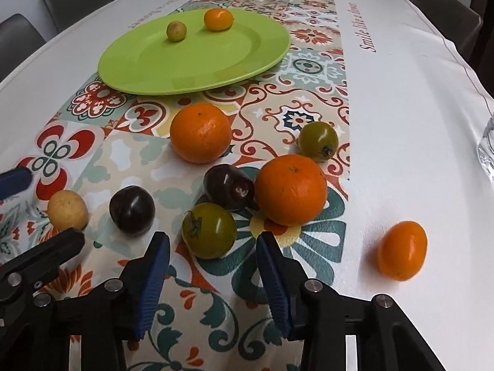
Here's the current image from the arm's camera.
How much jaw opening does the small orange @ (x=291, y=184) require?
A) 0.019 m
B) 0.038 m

B

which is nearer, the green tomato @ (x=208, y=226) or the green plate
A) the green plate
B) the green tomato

B

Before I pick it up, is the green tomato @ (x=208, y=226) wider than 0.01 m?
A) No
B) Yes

B

